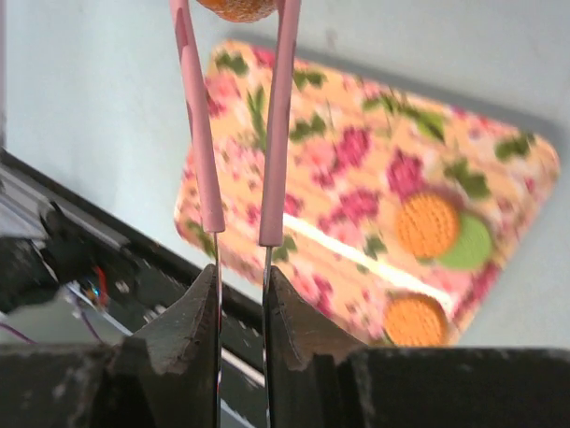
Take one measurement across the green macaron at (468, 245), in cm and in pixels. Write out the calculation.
True span: about 4.1 cm
Edges: (456, 269), (482, 221)
Span in pixels = sqrt((482 - 456)^2 + (269 - 221)^2) = 55 px
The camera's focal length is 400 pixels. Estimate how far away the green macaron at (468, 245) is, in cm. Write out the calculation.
Distance from the camera = focal length * true span / span in pixels = 400 * 4.1 / 55 = 29.8 cm
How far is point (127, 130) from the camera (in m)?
0.486
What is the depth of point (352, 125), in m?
0.333
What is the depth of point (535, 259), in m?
0.286
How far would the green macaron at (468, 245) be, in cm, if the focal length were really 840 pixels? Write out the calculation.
Distance from the camera = focal length * true span / span in pixels = 840 * 4.1 / 55 = 62.6 cm
